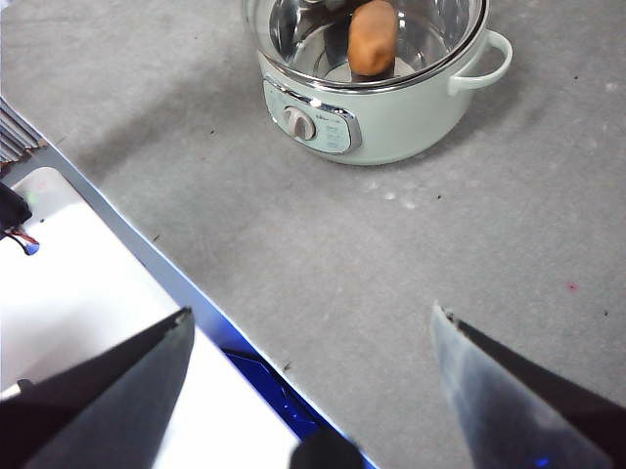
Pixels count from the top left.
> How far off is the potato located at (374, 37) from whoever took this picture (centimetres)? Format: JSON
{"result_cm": 47.1}
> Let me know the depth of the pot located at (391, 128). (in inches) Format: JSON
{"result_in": 17.4}
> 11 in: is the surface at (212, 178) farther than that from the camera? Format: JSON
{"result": true}
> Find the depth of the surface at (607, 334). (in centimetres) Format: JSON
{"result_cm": 41.0}
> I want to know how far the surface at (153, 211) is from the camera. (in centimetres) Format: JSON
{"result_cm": 53.0}
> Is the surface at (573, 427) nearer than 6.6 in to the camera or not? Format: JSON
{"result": true}
